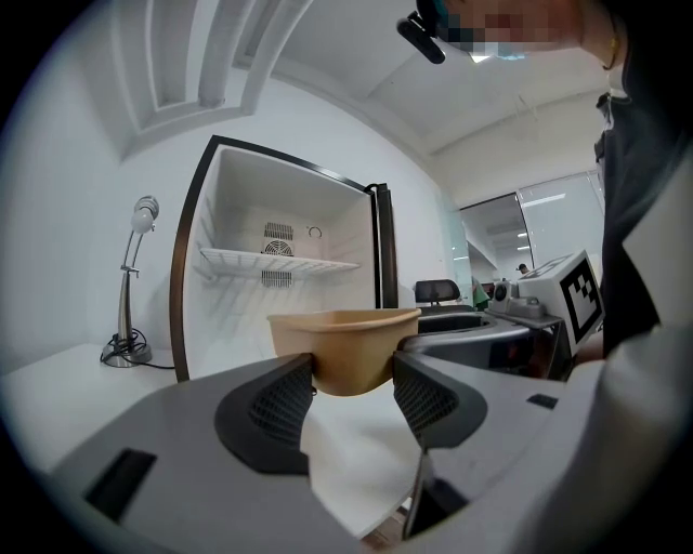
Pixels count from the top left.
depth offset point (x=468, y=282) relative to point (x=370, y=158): 91.2 cm
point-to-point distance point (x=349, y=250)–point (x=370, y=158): 99.1 cm
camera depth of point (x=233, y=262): 32.1 cm
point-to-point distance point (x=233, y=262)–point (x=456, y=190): 289.9 cm
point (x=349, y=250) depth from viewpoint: 47.4 cm
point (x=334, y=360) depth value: 8.6 cm
